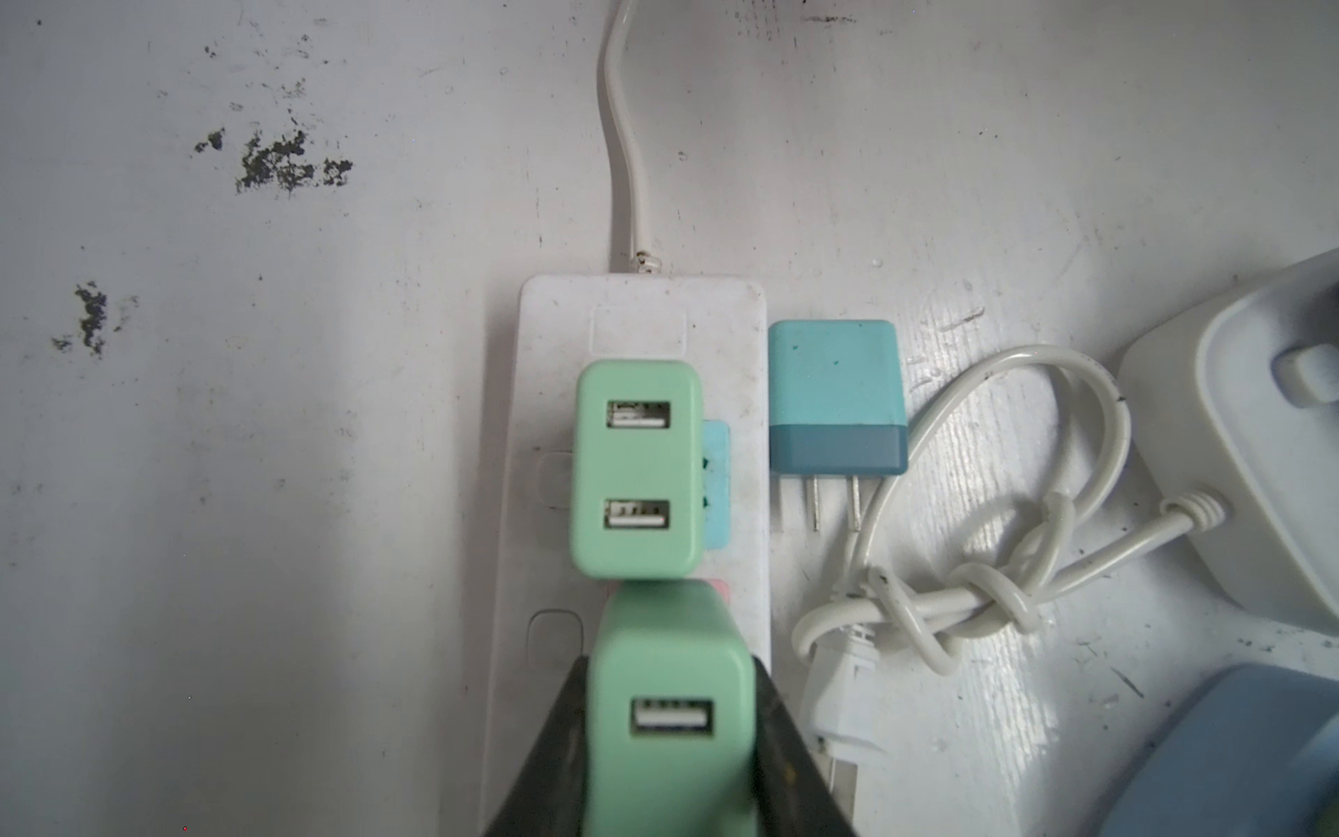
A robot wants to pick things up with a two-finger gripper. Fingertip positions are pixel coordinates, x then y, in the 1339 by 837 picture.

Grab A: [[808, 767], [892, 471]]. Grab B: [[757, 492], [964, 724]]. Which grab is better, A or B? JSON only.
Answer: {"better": "A", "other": "blocked"}

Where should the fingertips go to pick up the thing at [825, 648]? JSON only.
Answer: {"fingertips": [[830, 487], [860, 785]]}

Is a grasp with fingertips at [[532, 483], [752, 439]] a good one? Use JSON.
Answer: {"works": true}

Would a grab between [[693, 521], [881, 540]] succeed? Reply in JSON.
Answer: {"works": false, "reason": "finger_hits_object"}

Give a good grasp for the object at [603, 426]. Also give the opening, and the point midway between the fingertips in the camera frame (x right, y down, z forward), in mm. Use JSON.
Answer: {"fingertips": [[551, 467], [736, 467]], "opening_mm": 47, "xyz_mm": [-6, 14, 120]}

